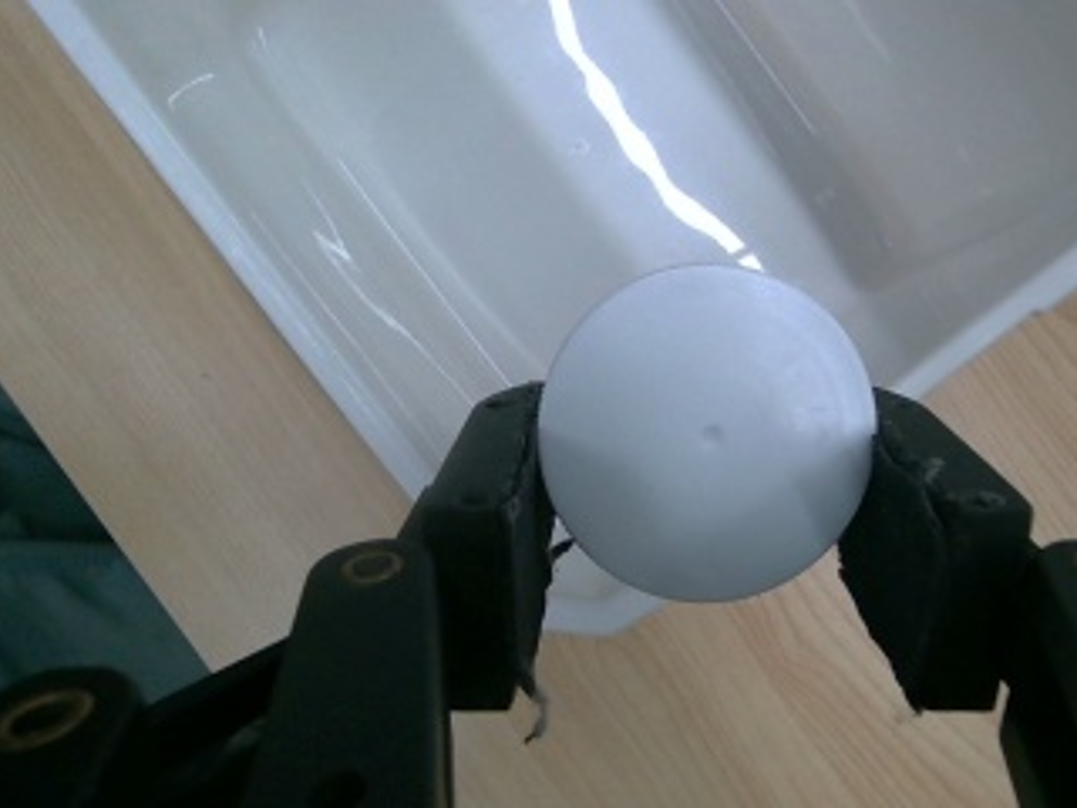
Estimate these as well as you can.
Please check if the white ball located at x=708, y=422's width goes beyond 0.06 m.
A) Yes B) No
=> B)
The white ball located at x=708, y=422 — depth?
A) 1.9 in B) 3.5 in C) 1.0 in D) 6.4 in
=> B)
